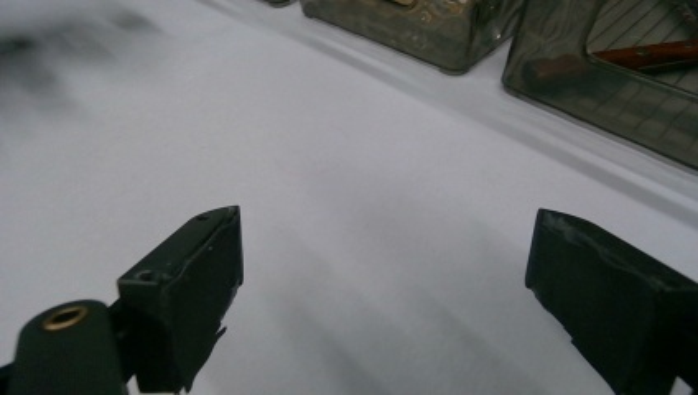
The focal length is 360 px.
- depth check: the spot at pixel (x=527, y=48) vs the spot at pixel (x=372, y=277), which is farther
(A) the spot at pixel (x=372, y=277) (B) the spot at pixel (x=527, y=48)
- (B)
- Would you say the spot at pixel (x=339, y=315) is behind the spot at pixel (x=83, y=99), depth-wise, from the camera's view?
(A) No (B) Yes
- (A)
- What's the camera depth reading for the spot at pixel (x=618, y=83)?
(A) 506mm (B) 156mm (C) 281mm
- (B)
